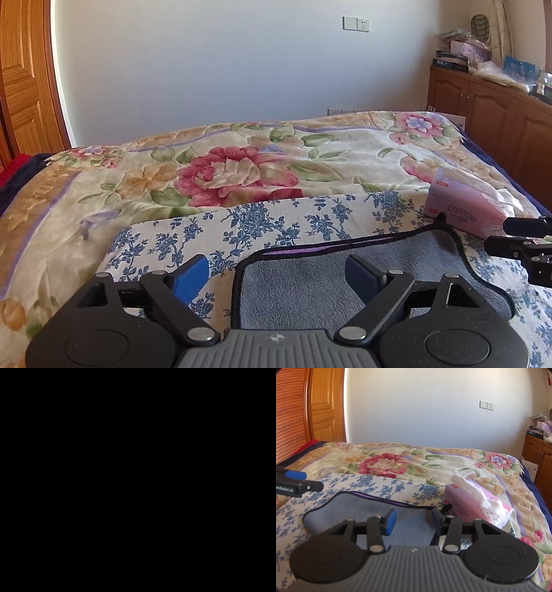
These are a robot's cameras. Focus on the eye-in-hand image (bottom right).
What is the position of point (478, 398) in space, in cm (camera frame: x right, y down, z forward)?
(71.7, -92.2, 107.3)

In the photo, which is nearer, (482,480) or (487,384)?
(482,480)

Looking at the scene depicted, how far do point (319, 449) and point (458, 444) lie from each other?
1.398 m

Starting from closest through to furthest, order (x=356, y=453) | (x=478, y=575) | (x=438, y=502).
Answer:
(x=478, y=575) → (x=438, y=502) → (x=356, y=453)

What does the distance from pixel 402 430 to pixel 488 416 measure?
1.067m

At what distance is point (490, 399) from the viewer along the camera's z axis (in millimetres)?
1029

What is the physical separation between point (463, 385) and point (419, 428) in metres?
0.763

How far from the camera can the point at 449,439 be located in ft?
4.626

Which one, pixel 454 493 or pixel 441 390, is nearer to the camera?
pixel 454 493

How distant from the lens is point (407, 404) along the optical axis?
132.6cm

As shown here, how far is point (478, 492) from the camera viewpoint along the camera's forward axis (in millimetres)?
226

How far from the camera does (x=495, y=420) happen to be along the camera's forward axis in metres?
1.133

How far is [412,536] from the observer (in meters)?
0.224

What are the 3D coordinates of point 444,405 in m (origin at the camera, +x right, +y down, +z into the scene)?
(0.338, -0.846, 1.234)

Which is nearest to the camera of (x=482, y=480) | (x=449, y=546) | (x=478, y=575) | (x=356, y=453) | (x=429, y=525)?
(x=478, y=575)

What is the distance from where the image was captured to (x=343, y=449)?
0.801 m

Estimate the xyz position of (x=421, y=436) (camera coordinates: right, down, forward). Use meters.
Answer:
(0.081, -0.538, 1.488)

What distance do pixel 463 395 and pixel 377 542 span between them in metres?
1.546

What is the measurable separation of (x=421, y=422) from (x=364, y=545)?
147.2 cm

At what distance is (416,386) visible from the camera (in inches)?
46.84

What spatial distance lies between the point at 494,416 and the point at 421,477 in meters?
1.296

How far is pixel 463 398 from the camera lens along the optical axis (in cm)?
113.2
